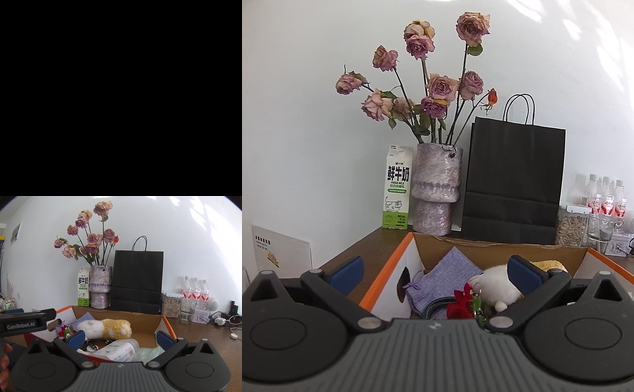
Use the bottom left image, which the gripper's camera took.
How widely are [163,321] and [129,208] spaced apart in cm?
74.6

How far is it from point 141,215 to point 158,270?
422 mm

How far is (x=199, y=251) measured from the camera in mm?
511

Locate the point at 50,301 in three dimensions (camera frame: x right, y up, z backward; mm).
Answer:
(-640, 35, -872)

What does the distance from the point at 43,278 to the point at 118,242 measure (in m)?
0.752

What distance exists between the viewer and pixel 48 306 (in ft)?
2.936

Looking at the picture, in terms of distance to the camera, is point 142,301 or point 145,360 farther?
point 142,301

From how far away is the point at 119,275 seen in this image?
56.7cm

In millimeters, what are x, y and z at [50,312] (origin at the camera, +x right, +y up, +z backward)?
(-115, -13, -156)

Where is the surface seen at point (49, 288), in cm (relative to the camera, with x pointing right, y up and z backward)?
(-64.4, 14.7, -85.0)

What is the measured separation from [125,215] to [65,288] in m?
0.693

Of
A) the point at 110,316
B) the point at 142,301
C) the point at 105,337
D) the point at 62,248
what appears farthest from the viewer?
the point at 62,248

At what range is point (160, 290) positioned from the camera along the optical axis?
51.4 centimetres

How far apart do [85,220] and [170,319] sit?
0.640 metres

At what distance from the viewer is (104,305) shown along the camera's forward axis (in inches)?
25.24

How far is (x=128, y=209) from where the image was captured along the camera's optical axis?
1.820 feet

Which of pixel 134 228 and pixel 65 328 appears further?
pixel 134 228

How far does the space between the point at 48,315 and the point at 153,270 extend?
1.593 ft

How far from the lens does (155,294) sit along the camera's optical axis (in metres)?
0.530

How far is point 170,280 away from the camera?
0.604 meters

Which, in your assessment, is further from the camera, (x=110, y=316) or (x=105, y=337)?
(x=110, y=316)

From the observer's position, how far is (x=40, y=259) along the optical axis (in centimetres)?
82.3

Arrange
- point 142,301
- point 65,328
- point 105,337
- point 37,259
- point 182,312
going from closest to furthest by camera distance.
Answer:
point 65,328 → point 105,337 → point 182,312 → point 142,301 → point 37,259
